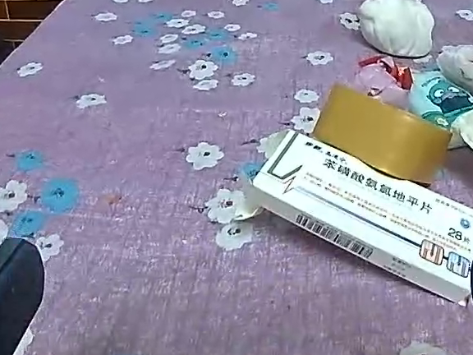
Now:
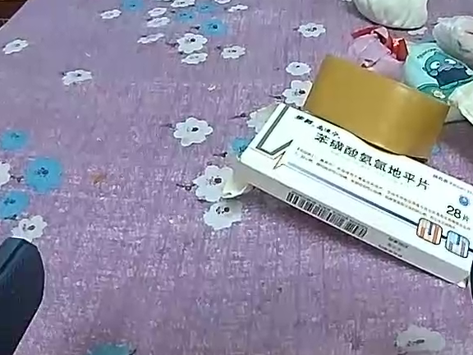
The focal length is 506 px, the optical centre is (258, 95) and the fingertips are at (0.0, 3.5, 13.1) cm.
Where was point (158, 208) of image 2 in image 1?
[172, 229]
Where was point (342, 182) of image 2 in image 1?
[348, 205]
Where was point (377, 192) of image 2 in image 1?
[382, 215]
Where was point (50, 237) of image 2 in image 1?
[67, 255]
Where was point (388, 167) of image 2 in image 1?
[392, 192]
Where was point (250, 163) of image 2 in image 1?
[261, 187]
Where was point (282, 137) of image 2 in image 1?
[291, 163]
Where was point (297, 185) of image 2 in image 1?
[306, 208]
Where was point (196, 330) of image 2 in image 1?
[208, 345]
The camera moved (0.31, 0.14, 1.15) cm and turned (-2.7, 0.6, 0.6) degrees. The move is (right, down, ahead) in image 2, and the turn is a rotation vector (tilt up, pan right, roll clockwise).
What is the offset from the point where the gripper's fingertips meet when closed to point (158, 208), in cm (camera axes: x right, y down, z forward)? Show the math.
Match in image 1: (172, 229)
Lens distortion: small
With the camera's turn undone = (172, 229) rotated by (2.7, -0.6, -0.6) degrees = (169, 205)
Disparity in x = 169 − 158 = 11 px
Pixels from centre = 169 − 258 = -89 px
Depth = (focal length × move right − pixels from centre × move ahead) ÷ disparity = (506 × 0.31 − (-89) × 1.15) ÷ 11 = (156.86 − (-102.35)) ÷ 11 = 259.21 ÷ 11 = 23.6 cm
Right of the camera ≈ -4.8 cm
Down from the camera ≈ 5.4 cm
Offset = (right, down, depth) − fingertips = (-4.8, 5.4, 23.6) − (0.0, 3.5, 13.1) = (-4.8, 1.9, 10.5) cm
Between the fingers? no
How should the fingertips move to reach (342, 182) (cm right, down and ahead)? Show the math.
Match in image 1: (348, 205)
Lens distortion: small
With the camera's turn undone = (348, 205) rotated by (2.7, -0.6, -0.6) degrees = (343, 179)
Disparity in y = 179 − 182 = -3 px, too small to triangulate
Estimated depth ≈ 21.0 cm
Right of the camera = (x − centre x) × depth ÷ focal length = (342 − 258) × 21.0 ÷ 506 = 3.5 cm
Down from the camera = (y − centre y) × depth ÷ focal length = (182 − 95) × 21.0 ÷ 506 = 3.6 cm
Offset = (right, down, depth) − fingertips = (3.5, 3.6, 21.0) − (0.0, 3.5, 13.1) = (3.5, 0.1, 7.9) cm
Between the fingers? no
